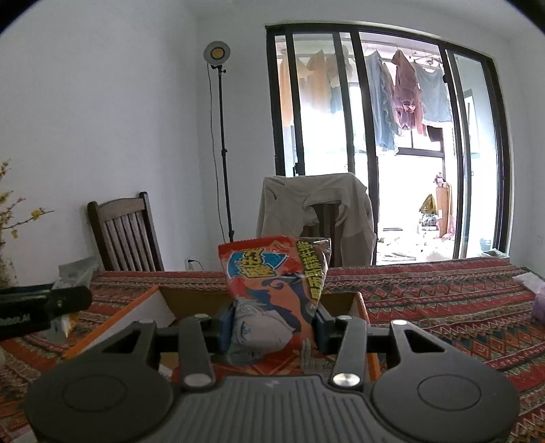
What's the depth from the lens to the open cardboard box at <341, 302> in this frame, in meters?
0.346 m.

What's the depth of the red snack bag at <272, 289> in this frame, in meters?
0.137 m.

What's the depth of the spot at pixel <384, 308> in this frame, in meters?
0.412 m.

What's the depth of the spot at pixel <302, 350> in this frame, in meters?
0.112 m.

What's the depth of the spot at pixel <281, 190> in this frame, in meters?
1.139 m.

